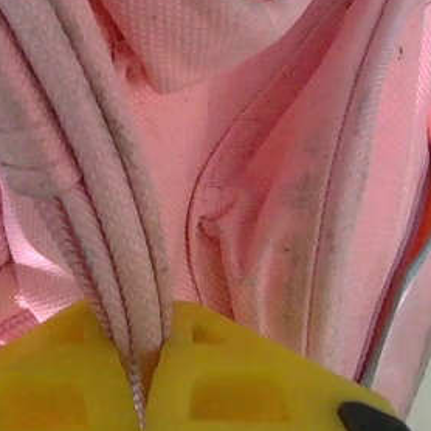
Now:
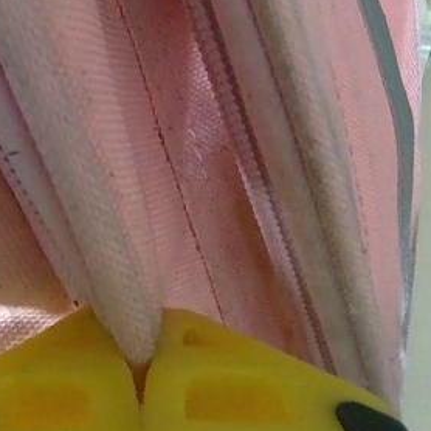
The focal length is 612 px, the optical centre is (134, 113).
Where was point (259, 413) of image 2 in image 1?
on the gripper
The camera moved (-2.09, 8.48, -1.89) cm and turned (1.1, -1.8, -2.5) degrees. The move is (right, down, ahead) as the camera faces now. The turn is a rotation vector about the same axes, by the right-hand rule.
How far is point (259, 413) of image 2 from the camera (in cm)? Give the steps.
In image 1: it moves with the camera, so can't triangulate
Estimated depth ≈ 7.2 cm
